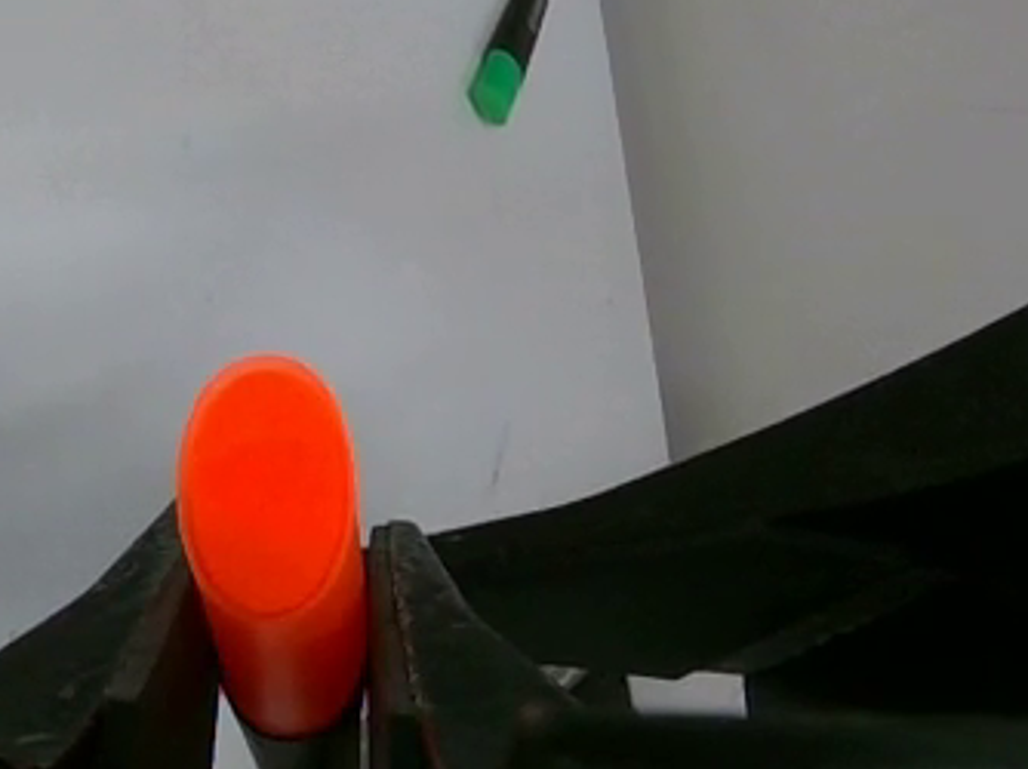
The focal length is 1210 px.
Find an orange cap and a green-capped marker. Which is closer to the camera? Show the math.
Orange cap: pixel (272, 527), depth ≈ 11.2 cm
Green-capped marker: pixel (506, 50), depth ≈ 64.4 cm
Comparison: 11.2 < 64.4
Closer: orange cap
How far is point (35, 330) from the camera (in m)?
0.40
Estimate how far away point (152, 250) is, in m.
0.44
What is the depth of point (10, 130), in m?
0.39
